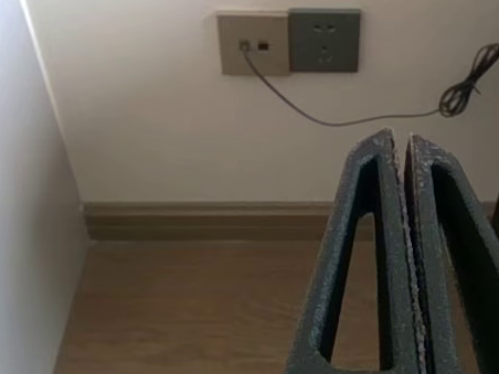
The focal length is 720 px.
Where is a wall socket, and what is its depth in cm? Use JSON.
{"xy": [324, 30], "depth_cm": 90.9}
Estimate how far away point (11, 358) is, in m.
0.85
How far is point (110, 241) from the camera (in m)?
1.14
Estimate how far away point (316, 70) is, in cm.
95.1
